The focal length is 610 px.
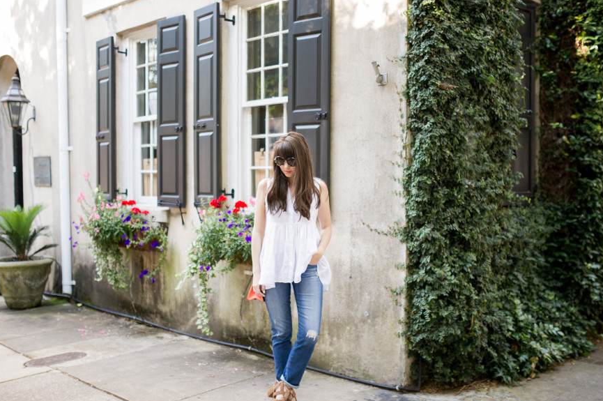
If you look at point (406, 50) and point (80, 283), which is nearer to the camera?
point (406, 50)

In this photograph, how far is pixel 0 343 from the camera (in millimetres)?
5922

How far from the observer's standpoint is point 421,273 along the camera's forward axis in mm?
4360

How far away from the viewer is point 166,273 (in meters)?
6.49

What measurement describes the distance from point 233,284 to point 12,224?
355cm

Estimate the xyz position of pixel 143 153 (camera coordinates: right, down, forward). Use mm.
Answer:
(-1851, -557, 7113)

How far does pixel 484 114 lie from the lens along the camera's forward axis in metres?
4.75

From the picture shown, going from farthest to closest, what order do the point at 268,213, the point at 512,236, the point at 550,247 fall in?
the point at 550,247 → the point at 512,236 → the point at 268,213

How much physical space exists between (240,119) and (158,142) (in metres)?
1.17

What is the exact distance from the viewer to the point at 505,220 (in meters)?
5.07

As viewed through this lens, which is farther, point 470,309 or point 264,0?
point 264,0

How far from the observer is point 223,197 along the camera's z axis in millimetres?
5760

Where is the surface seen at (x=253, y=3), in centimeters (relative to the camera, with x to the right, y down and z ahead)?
(-46, -186, 574)

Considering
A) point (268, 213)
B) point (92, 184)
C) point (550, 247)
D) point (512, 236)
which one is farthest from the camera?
point (92, 184)

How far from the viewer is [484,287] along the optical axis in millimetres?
4673

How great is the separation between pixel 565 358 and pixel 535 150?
204 centimetres

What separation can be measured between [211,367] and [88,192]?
11.5 feet

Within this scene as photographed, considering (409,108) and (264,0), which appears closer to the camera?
(409,108)

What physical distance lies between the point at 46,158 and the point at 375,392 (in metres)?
5.87

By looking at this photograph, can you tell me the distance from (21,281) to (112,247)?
156 cm

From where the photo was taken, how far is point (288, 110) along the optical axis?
16.9 ft

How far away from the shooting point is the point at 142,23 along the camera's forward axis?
6697mm

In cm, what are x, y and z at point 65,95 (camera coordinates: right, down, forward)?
(-304, -136, 781)
